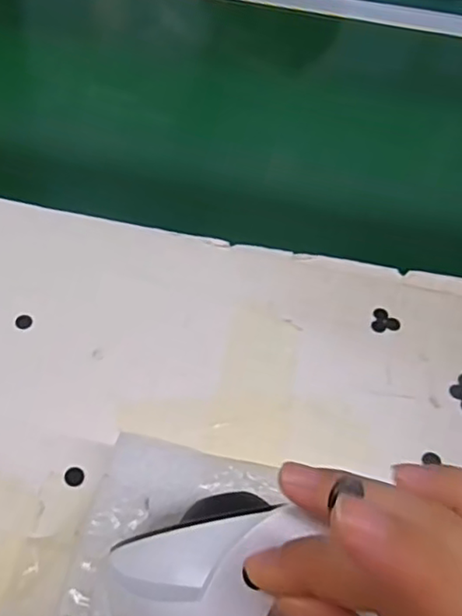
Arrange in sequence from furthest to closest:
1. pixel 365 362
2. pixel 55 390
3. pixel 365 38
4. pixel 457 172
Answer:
pixel 457 172 > pixel 365 38 > pixel 365 362 > pixel 55 390

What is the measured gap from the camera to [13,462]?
1.072ft

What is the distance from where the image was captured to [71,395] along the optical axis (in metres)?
0.35

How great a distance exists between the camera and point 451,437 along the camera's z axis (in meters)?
0.37

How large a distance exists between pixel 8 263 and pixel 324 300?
213 mm

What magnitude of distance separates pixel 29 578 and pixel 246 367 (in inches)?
6.58

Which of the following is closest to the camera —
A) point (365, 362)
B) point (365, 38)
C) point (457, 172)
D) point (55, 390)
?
point (55, 390)

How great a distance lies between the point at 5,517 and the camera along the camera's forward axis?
0.31 m

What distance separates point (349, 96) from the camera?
1.19 m

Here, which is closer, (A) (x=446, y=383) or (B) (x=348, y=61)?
(A) (x=446, y=383)

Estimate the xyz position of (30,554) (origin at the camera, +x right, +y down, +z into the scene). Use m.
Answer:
(-0.098, 0.121, 0.296)

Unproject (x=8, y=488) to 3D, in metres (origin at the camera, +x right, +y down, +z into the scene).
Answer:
(-0.117, 0.095, 0.317)

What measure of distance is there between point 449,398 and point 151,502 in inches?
7.87

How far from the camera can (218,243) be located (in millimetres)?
432

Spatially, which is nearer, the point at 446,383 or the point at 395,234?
the point at 446,383

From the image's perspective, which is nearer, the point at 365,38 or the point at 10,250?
the point at 10,250

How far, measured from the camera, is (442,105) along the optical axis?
1187mm

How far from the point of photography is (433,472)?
0.18 meters

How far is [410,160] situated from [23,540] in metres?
1.13

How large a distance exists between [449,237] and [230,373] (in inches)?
41.26

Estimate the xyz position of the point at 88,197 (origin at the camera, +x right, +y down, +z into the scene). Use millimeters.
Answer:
(-322, -248, 1340)

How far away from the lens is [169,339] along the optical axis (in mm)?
385

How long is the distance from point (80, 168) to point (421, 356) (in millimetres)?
1066
